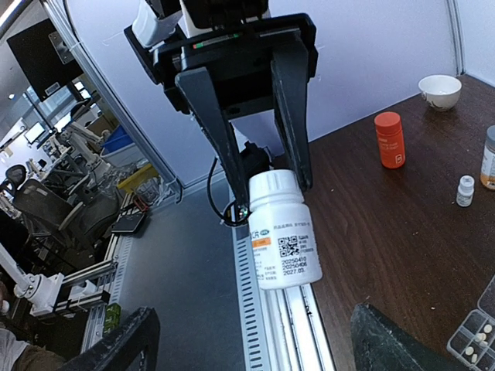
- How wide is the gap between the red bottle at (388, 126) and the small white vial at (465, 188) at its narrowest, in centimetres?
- 14.0cm
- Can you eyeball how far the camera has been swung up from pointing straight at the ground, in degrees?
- 55 degrees
